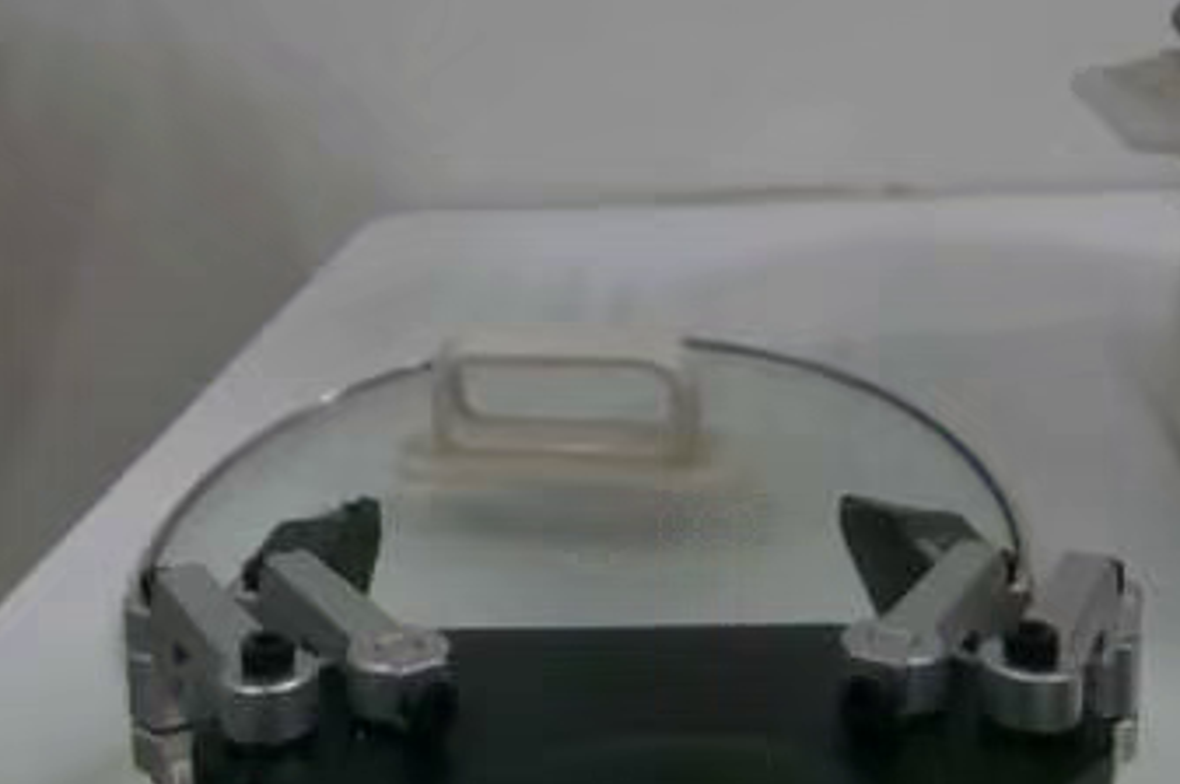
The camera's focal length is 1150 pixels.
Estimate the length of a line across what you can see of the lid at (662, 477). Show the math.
Physical span ~ 28.3 cm
Opposite edges: (211, 477), (992, 477)
Span in pixels = 992 - 211 = 781 px
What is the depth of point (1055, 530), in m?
0.37
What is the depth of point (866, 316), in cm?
53.6
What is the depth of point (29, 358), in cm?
83.1
